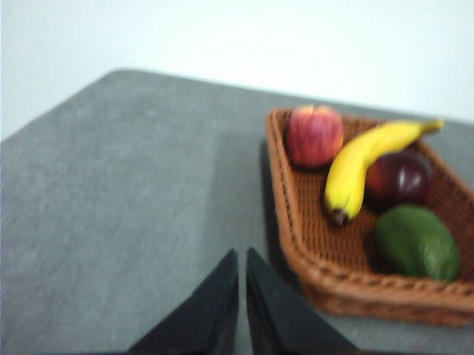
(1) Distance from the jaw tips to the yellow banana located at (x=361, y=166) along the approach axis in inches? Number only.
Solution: 9.4
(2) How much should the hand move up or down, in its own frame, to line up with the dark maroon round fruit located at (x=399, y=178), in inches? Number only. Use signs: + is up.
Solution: -1.8
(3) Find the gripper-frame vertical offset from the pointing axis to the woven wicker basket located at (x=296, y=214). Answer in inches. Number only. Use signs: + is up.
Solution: -1.8
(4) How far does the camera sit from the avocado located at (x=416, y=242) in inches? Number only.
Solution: 10.0
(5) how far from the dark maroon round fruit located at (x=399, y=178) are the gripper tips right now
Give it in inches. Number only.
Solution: 10.2
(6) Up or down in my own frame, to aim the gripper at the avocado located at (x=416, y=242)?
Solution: down
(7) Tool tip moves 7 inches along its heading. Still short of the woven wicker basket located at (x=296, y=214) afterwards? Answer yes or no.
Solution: no
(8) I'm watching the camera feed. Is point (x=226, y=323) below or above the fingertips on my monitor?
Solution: below
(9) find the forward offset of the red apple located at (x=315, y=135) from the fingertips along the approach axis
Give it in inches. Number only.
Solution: 10.5
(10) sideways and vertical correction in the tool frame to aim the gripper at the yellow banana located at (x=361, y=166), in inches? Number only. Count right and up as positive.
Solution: 5.0, -1.7
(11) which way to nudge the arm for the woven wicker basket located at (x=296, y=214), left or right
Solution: right
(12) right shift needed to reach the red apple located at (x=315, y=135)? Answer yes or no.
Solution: yes
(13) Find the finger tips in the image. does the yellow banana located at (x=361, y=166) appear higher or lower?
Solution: higher
